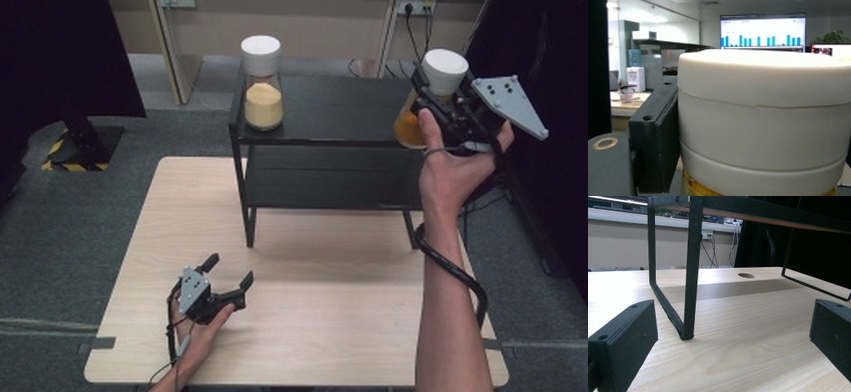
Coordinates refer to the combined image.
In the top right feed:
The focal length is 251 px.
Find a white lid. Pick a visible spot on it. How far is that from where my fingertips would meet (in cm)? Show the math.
Where the fingertips would meet: at (754, 91), depth: about 11.2 cm
White lid: at (767, 116), depth: about 6.3 cm
Ahead = object depth - fingertip depth = 6.3 - 11.2 = -4.9 cm
Right of the fingertips: about -0.1 cm
Down from the fingertips: about 0.3 cm
Total distance = sqrt(ahead^2 + right^2 + down^2) = sqrt((-4.9)^2 + (-0.1)^2 + 0.3^2) = 4.9 cm
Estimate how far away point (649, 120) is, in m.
0.070
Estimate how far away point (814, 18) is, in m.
5.693
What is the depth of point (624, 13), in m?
4.963
